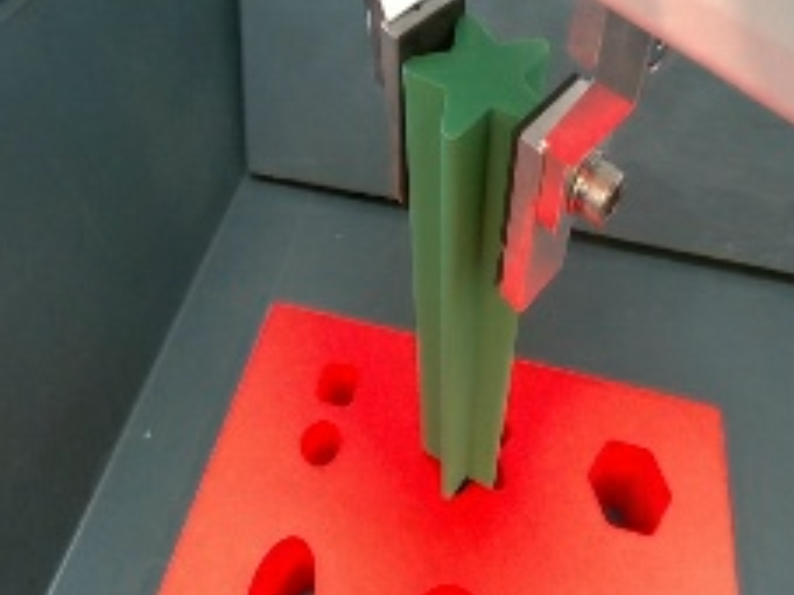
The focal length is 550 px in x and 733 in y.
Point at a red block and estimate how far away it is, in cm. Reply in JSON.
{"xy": [596, 593], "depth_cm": 22.0}
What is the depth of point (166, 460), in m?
0.300
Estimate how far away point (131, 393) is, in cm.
31.3
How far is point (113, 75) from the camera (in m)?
0.297
